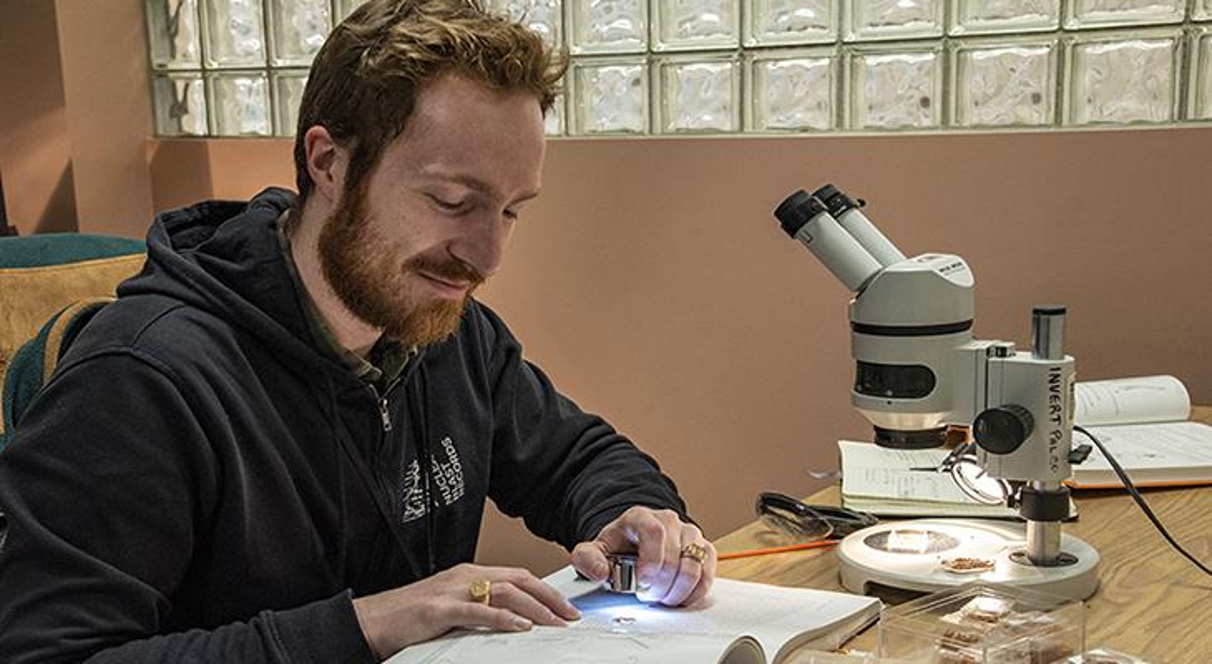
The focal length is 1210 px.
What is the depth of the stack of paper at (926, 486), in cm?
151.4
